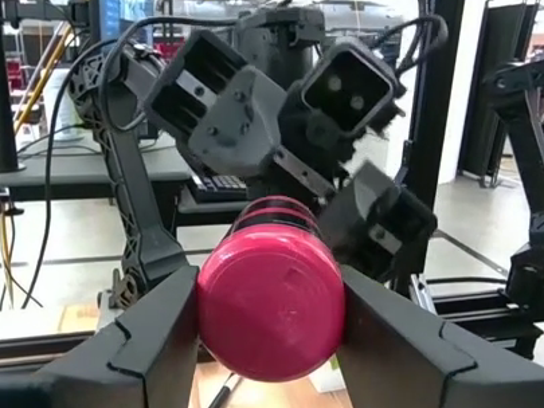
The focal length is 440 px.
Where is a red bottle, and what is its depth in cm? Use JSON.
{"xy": [272, 295], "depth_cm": 8.9}
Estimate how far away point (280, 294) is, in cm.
8.9
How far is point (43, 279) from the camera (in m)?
2.603
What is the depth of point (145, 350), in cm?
6.4
